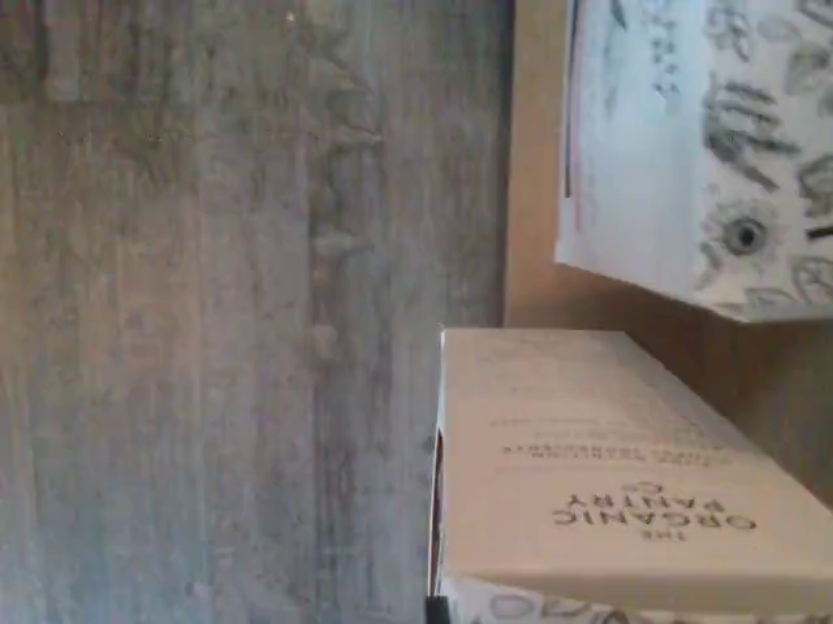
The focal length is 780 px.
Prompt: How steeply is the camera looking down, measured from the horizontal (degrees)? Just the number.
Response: 83

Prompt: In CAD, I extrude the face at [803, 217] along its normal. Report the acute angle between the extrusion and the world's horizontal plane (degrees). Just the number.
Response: 78

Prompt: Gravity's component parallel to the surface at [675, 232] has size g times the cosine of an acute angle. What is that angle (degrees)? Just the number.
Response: 2

